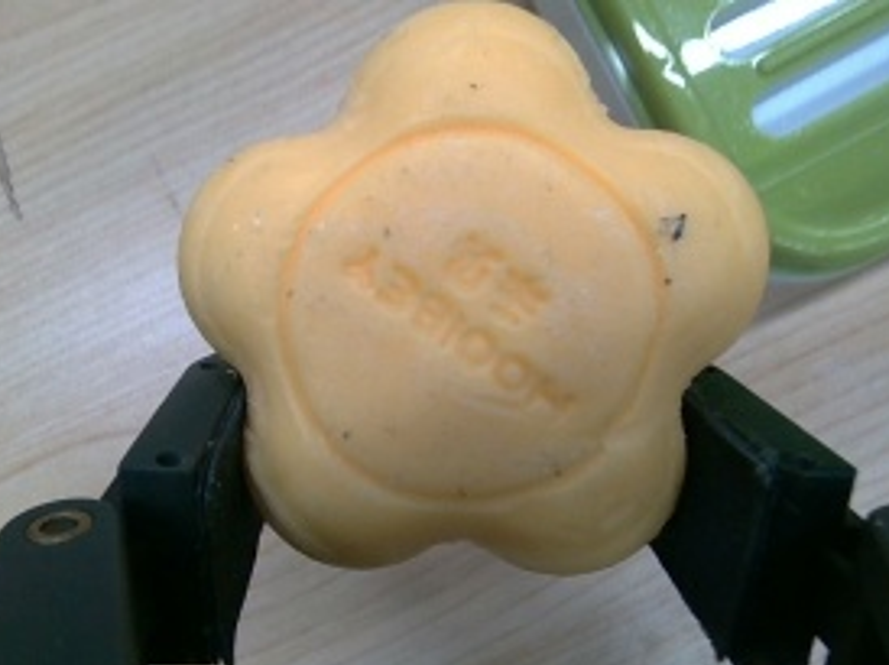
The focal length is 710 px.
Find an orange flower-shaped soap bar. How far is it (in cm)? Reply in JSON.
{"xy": [475, 264], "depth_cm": 6.9}
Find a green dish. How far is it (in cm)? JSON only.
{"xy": [880, 105], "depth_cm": 13.5}
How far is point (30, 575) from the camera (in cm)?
6.3
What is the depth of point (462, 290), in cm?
6.9
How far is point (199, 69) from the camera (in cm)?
15.7
